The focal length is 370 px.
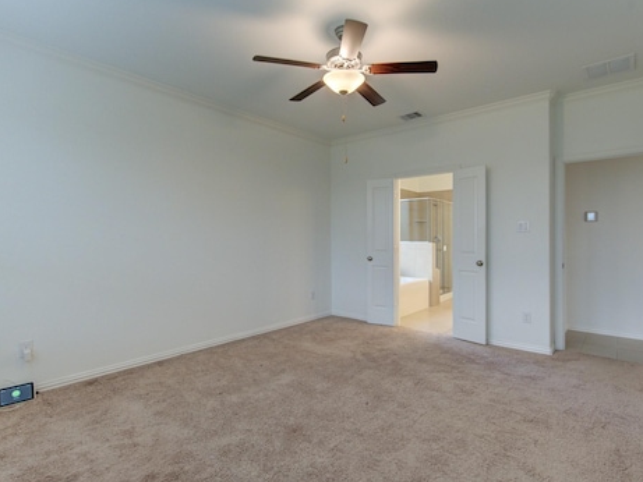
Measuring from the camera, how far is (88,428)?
240 centimetres

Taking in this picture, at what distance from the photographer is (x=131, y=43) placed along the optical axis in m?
2.89

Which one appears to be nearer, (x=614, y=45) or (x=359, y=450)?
(x=359, y=450)

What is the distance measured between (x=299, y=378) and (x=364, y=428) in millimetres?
959

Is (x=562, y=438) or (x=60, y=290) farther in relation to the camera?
(x=60, y=290)

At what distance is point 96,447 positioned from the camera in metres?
2.19

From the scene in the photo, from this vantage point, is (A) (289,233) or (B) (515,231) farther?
(A) (289,233)

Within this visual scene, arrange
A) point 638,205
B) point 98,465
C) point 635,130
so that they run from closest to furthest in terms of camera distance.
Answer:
point 98,465
point 635,130
point 638,205

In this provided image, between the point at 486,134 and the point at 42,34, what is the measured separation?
4231 millimetres

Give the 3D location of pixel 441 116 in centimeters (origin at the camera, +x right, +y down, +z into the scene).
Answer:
(147, -153, 453)

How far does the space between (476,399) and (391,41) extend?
2769mm

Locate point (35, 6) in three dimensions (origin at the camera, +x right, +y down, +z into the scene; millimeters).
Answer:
(-1863, -1534, 2432)

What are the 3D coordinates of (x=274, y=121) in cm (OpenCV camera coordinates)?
(-60, -152, 474)

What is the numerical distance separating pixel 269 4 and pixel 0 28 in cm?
200

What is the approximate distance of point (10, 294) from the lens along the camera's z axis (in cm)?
282

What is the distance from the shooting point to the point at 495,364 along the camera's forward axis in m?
3.53

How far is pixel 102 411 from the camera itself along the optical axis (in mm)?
2632

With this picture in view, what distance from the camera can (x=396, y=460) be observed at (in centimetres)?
203

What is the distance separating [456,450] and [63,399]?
2.77 metres

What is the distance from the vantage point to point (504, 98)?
3939mm

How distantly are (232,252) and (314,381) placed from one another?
1.87m

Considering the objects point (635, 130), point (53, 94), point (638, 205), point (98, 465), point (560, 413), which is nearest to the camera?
point (98, 465)

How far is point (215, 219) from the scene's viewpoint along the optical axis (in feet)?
13.7
